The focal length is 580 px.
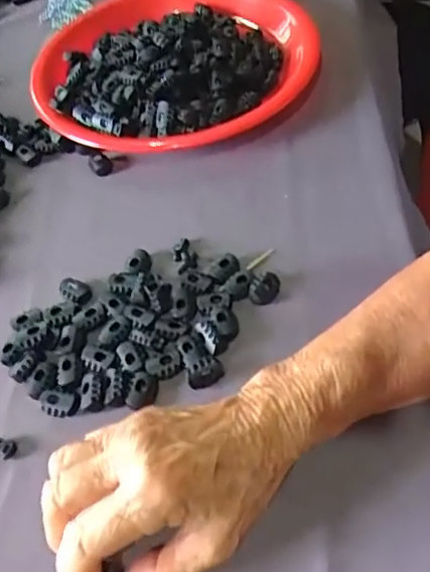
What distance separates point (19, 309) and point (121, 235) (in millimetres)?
88

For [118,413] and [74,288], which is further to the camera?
[74,288]

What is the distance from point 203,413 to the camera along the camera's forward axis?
29.7cm

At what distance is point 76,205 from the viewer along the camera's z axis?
456 mm

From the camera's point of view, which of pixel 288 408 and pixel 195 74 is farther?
pixel 195 74

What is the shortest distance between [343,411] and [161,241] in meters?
0.19

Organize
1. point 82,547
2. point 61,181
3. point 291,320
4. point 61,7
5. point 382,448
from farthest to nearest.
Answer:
point 61,7
point 61,181
point 291,320
point 382,448
point 82,547

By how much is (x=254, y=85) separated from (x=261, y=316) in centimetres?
21.7

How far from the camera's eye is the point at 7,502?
0.33 m

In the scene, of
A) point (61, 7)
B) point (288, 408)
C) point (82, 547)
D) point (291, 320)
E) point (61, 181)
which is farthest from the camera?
point (61, 7)

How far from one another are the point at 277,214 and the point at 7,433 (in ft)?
0.77

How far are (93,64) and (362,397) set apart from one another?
384 mm

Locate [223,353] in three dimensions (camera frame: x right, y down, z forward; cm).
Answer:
(0.5, 4.2, 36.5)

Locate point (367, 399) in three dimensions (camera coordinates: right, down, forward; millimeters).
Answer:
(78, 58, 302)

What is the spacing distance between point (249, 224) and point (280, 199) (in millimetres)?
32

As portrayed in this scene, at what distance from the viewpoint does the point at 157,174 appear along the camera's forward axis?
0.45 meters

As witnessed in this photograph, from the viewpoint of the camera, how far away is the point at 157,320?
14.91 inches

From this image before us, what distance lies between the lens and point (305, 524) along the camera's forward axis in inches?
11.84

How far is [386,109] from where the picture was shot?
576 mm

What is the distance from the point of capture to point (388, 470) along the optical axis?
319 millimetres

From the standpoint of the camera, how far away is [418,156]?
0.84 metres

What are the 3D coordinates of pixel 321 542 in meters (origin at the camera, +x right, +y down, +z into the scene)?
(0.053, 0.127, 0.295)

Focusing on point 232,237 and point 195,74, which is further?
point 195,74
